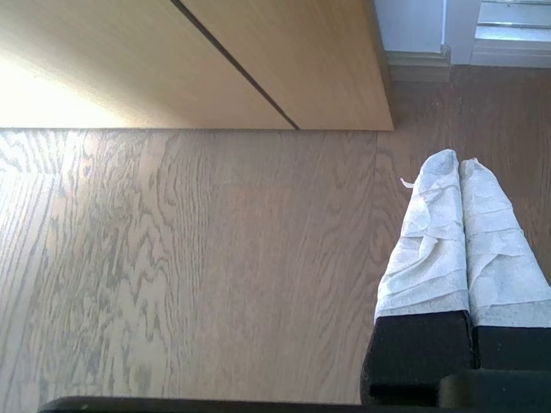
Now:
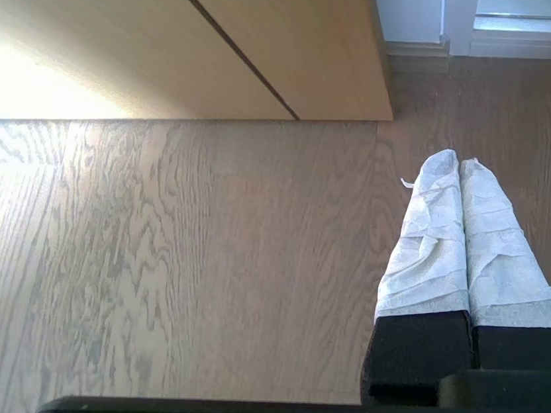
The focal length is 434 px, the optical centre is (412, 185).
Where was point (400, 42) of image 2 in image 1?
[401, 52]
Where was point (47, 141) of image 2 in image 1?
[45, 150]
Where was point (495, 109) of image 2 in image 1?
[497, 119]
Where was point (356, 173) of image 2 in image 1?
[356, 183]
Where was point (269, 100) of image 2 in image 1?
[268, 111]
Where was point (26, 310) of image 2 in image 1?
[24, 320]
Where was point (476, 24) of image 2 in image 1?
[477, 33]
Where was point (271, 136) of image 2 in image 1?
[271, 145]
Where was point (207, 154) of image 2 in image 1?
[206, 164]
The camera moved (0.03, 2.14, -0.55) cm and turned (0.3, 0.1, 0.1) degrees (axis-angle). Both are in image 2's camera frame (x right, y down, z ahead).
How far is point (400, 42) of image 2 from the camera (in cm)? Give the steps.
Match in image 1: (401, 52)
Lens distortion: small
Corrected for the turn = (401, 52) rotated by (-0.3, -0.1, -0.1) degrees = (400, 54)
Shift in y = 54 − 42 = 12 px
Pixels from centre = 54 − 185 = -131 px
Depth = (focal length × move down − pixels from centre × move ahead) / shift = (434 × 2.14 − (-131) × (-0.55)) / 12 = (928.76 − 72.05) / 12 = 856.71 / 12 = 71.4 cm
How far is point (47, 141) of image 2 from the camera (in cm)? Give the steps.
Match in image 1: (45, 150)
Lens distortion: small
Corrected for the turn = (45, 150) rotated by (-0.3, -0.1, -0.1) degrees = (44, 153)
Shift in y = 153 − 141 = 12 px
Pixels from centre = 153 − 185 = -32 px
Depth = (focal length × move down − pixels from centre × move ahead) / shift = (434 × 2.14 − (-32) × (-0.55)) / 12 = (928.76 − 17.6) / 12 = 911.16 / 12 = 75.9 cm
